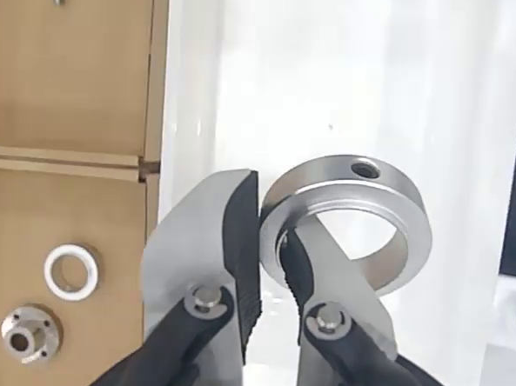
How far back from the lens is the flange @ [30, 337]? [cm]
36.3
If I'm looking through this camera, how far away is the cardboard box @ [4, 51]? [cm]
35.5
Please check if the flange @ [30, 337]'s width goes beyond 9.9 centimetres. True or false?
false
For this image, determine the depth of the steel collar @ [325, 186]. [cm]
11.7
